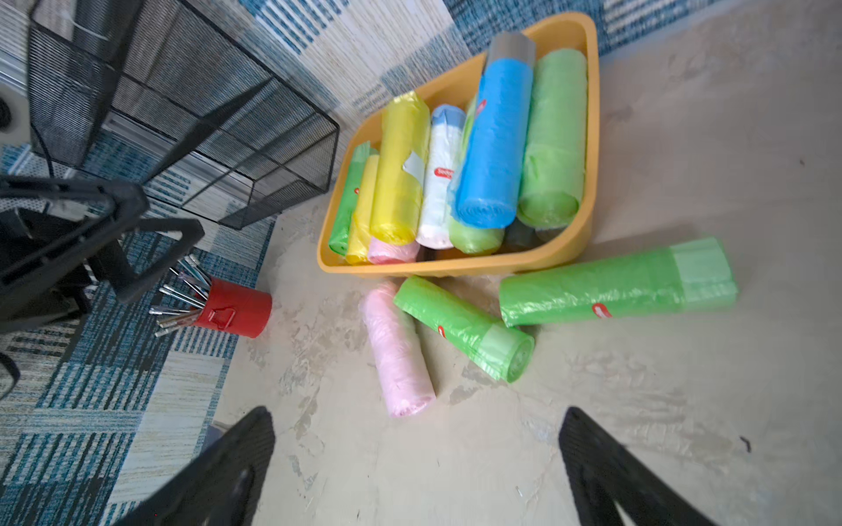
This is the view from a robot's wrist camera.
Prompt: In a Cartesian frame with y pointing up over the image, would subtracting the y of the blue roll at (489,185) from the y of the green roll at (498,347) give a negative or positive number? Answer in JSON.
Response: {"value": "negative"}

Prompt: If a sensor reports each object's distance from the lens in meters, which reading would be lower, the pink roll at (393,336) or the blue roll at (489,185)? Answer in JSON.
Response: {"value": "the blue roll"}

